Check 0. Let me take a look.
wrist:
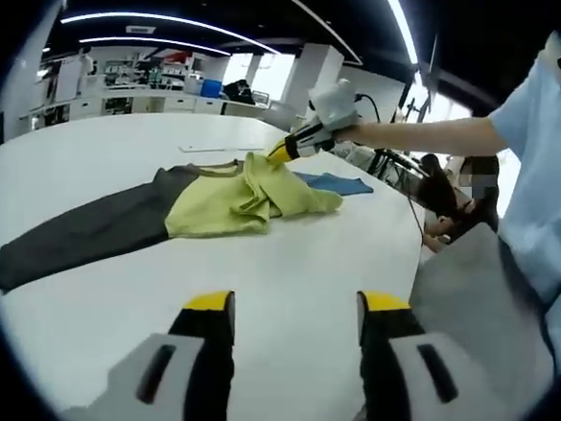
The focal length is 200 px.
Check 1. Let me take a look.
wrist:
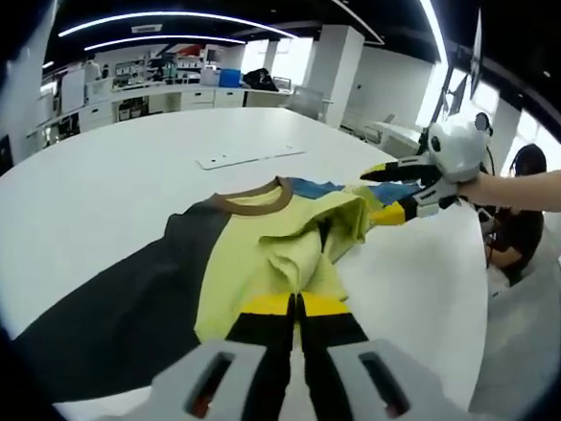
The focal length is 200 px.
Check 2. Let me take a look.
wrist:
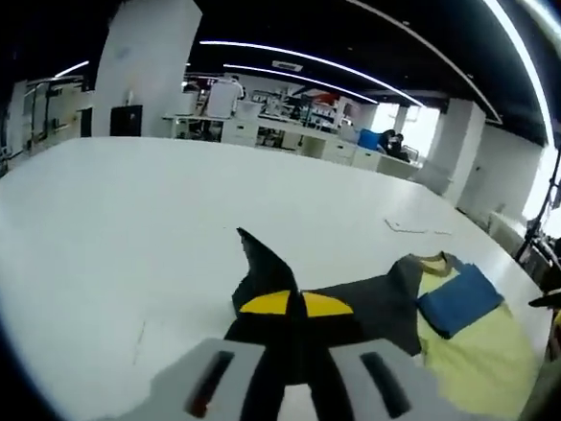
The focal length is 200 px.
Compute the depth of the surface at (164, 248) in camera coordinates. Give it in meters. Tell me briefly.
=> 0.25 meters or so.
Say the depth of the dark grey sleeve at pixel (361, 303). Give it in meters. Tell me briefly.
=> Somewhere near 0.23 meters.
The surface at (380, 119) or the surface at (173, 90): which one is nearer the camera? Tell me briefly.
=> Should be the surface at (173, 90).
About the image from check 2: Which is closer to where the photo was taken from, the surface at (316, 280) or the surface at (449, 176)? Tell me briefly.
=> Closer: the surface at (316, 280)
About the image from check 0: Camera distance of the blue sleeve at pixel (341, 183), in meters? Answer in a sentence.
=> It's about 0.59 meters away.
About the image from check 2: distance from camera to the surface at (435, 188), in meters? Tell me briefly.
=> Looks like 2.26 meters.
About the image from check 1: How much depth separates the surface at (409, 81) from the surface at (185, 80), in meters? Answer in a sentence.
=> The surface at (185, 80) sits 1.26 meters further back.
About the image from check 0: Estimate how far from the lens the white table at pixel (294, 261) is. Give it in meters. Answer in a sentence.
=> It's about 0.26 meters away.
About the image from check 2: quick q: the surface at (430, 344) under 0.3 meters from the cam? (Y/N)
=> Y
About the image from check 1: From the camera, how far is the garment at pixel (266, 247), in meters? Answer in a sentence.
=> Its depth is about 0.22 meters.
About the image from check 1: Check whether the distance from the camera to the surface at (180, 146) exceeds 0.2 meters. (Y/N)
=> Y
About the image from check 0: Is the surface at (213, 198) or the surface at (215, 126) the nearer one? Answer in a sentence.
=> That's the surface at (213, 198).
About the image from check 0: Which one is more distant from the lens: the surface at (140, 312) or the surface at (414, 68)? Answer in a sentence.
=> The surface at (414, 68), it's more distant.
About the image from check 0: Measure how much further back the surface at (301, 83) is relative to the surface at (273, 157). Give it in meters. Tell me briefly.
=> About 3.61 meters further away.
